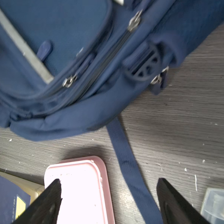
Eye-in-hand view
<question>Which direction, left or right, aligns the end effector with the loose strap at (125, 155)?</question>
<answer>right</answer>
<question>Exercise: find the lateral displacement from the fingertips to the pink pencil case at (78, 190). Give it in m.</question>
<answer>left 0.044</answer>
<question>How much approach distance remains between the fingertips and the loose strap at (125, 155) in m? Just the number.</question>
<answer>0.066</answer>
